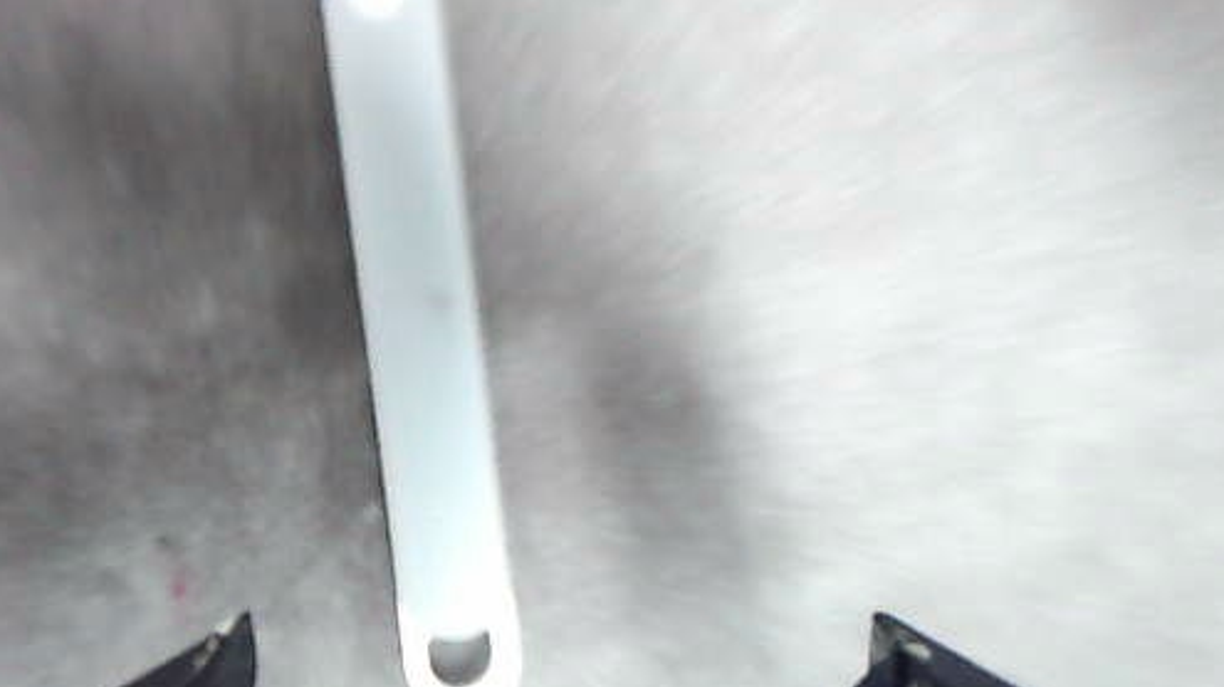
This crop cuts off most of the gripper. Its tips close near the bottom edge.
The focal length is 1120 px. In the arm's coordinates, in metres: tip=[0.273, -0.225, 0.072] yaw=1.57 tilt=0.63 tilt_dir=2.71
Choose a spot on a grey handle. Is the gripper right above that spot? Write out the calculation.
Grey handle: pixel (421, 280)
Where the gripper would land: (453, 660)
Offset right in the picture ≈ -0.010 m
Offset up in the picture ≈ 0.062 m
Picture right, in the arm's axes = (cos(yaw), sin(yaw)) = (cos(1.57), sin(1.57)) = (0.001, 1.000)
Picture up, in the arm's axes = (-sin(yaw), cos(yaw)) = (-1.000, 0.001)
Move = offset right × picture right + offset up × picture up = -0.010 × (0.001, 1.000) + 0.062 × (-1.000, 0.001) = (-0.062, -0.010) m
Target = tip + move = (0.273, -0.225) + (-0.062, -0.010) = (0.211, -0.235) m
Length of the move = √((-0.062)² + (-0.010)²) = 0.063 m
Lined up (within 0.02 m)? 0.063 ≥ 0.02, so no
